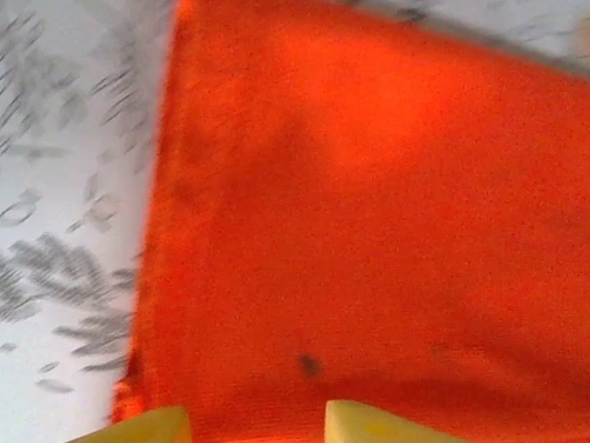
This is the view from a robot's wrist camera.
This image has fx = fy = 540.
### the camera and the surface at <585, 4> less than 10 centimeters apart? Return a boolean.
false

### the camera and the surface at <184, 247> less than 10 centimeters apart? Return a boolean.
false

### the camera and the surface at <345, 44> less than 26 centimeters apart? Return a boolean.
true

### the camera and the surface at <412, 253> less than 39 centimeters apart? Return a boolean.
true

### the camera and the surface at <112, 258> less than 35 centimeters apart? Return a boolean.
true

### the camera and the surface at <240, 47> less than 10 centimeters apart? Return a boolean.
false

